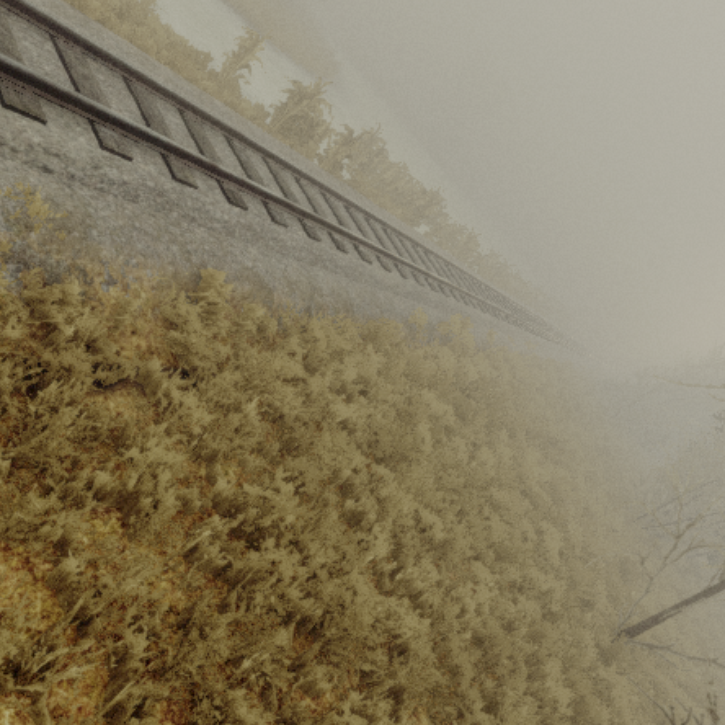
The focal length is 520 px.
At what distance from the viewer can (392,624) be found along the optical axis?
5.58 meters

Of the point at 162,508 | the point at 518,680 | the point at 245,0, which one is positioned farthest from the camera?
the point at 245,0

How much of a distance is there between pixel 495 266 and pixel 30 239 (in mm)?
28704

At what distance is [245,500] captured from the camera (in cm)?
506

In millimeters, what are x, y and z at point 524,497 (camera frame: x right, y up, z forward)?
(3732, -3040, 11909)

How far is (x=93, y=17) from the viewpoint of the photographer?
829 cm

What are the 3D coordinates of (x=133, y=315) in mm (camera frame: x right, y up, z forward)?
(-2347, 496, 5514)

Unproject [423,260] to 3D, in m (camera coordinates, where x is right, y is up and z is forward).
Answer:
(1.92, 3.17, 15.81)

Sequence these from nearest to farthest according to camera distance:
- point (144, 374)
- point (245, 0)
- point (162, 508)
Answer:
1. point (162, 508)
2. point (144, 374)
3. point (245, 0)

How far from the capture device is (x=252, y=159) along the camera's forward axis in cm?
950

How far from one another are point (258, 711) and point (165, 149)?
20.7 ft

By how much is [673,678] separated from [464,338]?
9.18m

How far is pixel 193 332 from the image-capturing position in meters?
5.85

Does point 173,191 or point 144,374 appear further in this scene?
point 173,191

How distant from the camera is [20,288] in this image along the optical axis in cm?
457

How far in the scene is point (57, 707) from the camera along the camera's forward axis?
3.37 m

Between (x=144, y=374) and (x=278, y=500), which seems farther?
(x=144, y=374)

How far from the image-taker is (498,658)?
6717 mm

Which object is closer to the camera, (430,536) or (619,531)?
(430,536)

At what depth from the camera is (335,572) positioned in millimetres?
5453
